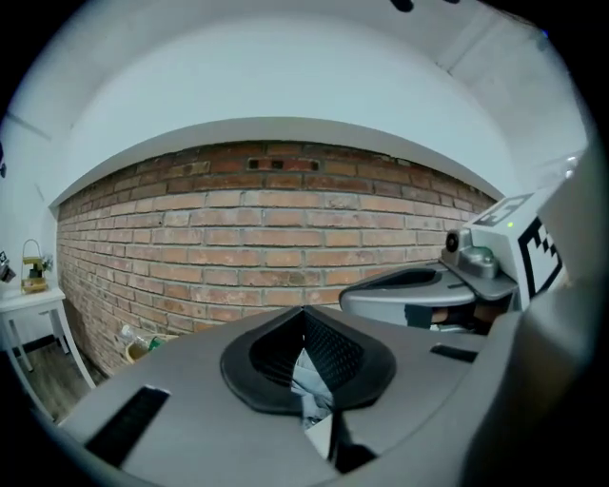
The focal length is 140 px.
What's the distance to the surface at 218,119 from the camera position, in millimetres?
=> Its depth is about 266 mm.
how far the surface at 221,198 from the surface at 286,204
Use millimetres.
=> Just about 207 mm.
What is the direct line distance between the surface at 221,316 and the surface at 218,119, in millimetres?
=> About 556 mm.
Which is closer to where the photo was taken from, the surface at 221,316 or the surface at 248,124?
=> The surface at 248,124 is in front.
